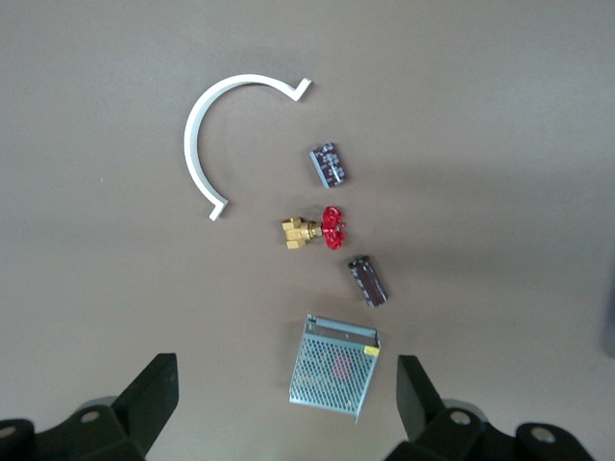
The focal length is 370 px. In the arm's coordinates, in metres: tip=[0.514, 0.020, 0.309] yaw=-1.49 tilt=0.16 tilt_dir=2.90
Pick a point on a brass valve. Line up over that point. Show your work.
Brass valve: at (300, 230)
Where the gripper would land: (314, 227)
Offset right in the image ≈ -0.016 m
Offset up in the image ≈ -0.005 m
Image right, in the arm's axes = (cos(yaw), sin(yaw)) = (cos(-1.49), sin(-1.49)) = (0.081, -0.997)
Image up, in the arm's axes = (-sin(yaw), cos(yaw)) = (0.997, 0.081)
Move = offset right × image right + offset up × image up = -0.016 × (0.081, -0.997) + (-0.005) × (0.997, 0.081) = (-0.006, 0.016) m
Target = tip + move = (0.514, 0.020) + (-0.006, 0.016) = (0.508, 0.036) m
Length of the move = √((-0.006)² + 0.016²) = 0.017 m
Lined up already (within 0.02 m)? 0.017 < 0.02, so yes
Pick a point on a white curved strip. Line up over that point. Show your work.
White curved strip: at (190, 134)
Where the gripper would land: (314, 227)
Offset right in the image ≈ -0.141 m
Offset up in the image ≈ 0.112 m
Image right, in the arm's axes = (cos(yaw), sin(yaw)) = (cos(-1.49), sin(-1.49)) = (0.081, -0.997)
Image up, in the arm's axes = (-sin(yaw), cos(yaw)) = (0.997, 0.081)
Move = offset right × image right + offset up × image up = -0.141 × (0.081, -0.997) + 0.112 × (0.997, 0.081) = (0.100, 0.150) m
Target = tip + move = (0.514, 0.020) + (0.100, 0.150) = (0.614, 0.170) m
Length of the move = √(0.100² + 0.150²) = 0.180 m
Lined up already (within 0.02 m)? 0.180 ≥ 0.02, so no
